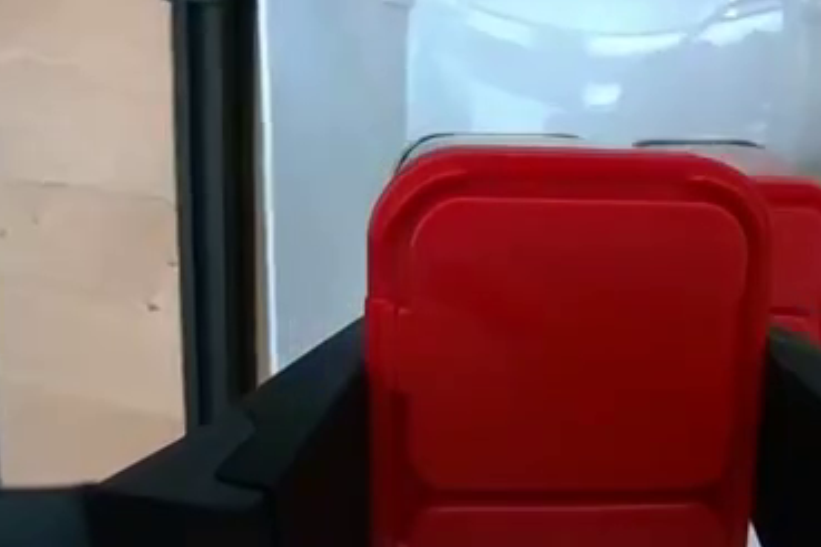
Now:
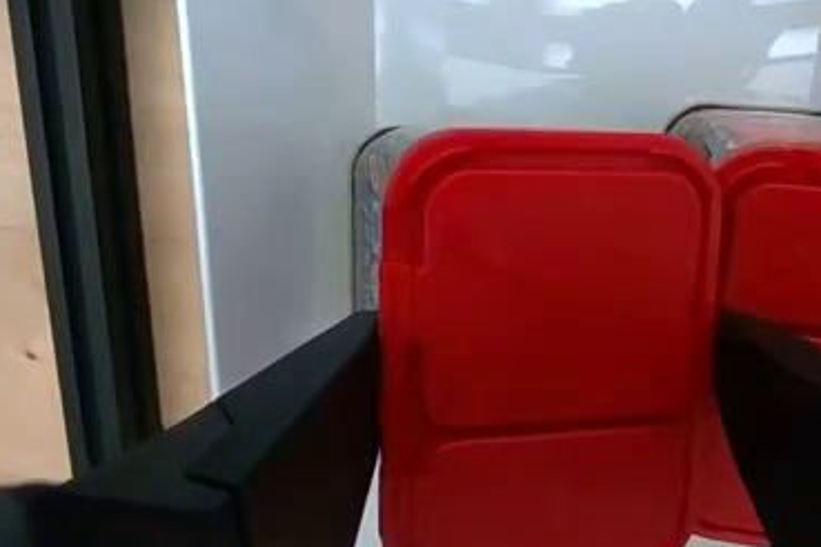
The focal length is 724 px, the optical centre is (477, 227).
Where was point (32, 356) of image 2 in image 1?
[155, 308]
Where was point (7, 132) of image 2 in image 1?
[153, 120]
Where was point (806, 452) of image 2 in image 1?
on the gripper
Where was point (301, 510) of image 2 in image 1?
on the gripper
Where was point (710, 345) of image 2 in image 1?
on the gripper
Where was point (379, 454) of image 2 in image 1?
on the gripper
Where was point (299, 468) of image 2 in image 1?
on the gripper
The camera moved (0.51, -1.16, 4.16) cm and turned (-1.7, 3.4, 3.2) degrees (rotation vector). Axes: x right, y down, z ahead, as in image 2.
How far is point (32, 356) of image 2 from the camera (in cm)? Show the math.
In image 1: (155, 308)
Lens distortion: small
Without the rotation = (155, 308) rotated by (1.7, -3.4, -3.2) degrees = (108, 308)
Disparity in x = 108 - 32 = 76 px
Pixels from centre = 108 - 477 = -369 px
Depth = (focal length * move right - pixels from centre * move ahead) / disparity = (724 * 0.51 - (-369) * 4.16) / 76 = (369.24 - (-1535.04)) / 76 = 1904.28 / 76 = 25.1 cm
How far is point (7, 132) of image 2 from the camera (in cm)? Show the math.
In image 1: (153, 120)
Lens distortion: small
Without the rotation = (153, 120) rotated by (1.7, -3.4, -3.2) degrees = (92, 115)
Disparity in x = 92 - 7 = 85 px
Pixels from centre = 92 - 477 = -385 px
Depth = (focal length * move right - pixels from centre * move ahead) / disparity = (724 * 0.51 - (-385) * 4.16) / 85 = (369.24 - (-1601.6)) / 85 = 1970.84 / 85 = 23.2 cm
